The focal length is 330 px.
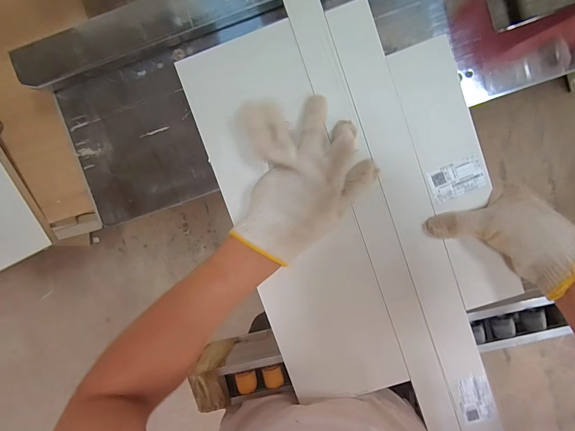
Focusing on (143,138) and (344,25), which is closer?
(344,25)

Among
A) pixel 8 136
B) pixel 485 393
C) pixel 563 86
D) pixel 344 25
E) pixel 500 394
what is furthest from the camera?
pixel 500 394

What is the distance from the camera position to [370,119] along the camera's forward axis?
371 mm

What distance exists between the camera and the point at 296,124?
37.3 cm

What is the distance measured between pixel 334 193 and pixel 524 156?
138.4 centimetres

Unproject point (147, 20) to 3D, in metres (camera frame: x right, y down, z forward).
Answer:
(-0.156, -0.217, 0.363)

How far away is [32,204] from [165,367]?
0.366 meters

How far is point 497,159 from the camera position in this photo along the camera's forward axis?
136.5cm

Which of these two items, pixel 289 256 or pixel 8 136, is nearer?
pixel 289 256

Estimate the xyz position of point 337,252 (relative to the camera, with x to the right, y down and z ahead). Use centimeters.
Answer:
(6.0, 4.5, 39.5)

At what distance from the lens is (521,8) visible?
379mm

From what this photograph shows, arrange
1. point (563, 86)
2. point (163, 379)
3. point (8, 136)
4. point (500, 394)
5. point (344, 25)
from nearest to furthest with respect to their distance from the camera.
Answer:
point (163, 379), point (344, 25), point (8, 136), point (563, 86), point (500, 394)

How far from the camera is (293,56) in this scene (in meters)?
0.367

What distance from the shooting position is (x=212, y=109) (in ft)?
1.239

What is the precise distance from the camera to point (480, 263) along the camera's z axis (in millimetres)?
378

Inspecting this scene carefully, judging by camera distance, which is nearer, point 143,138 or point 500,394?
point 143,138

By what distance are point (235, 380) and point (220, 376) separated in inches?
0.81

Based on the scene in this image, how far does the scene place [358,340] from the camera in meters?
0.399

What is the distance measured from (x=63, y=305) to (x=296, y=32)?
6.222ft

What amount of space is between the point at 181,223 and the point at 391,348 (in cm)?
120.9

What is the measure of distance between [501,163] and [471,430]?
4.160ft

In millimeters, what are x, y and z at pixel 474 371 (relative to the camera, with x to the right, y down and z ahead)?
(228, 190, 398)

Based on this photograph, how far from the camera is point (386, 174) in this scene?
1.243 ft
